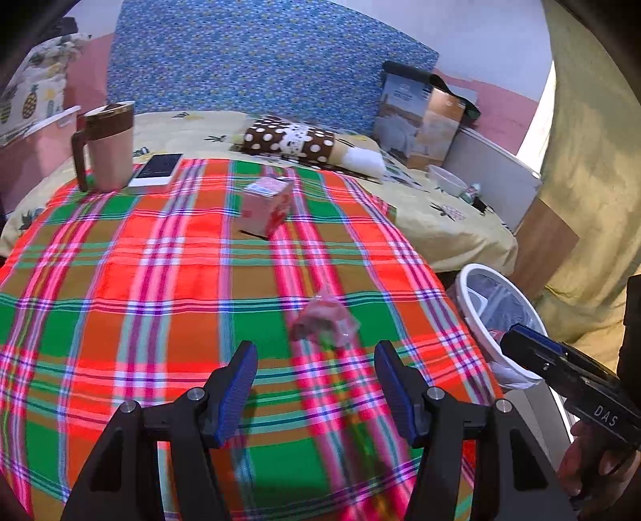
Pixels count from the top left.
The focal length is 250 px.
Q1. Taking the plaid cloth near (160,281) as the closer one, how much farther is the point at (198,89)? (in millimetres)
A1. 689 millimetres.

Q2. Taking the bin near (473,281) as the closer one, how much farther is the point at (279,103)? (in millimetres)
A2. 694 millimetres.

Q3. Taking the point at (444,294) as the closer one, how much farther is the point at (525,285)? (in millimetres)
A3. 576 millimetres.

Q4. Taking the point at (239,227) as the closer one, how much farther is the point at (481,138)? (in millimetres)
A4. 698 millimetres.

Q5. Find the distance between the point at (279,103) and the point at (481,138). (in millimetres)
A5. 1137 millimetres.

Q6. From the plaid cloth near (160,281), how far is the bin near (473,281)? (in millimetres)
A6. 480 millimetres.

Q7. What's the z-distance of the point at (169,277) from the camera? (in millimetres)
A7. 194 millimetres.

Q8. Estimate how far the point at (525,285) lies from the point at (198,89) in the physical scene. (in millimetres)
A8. 1901 millimetres.

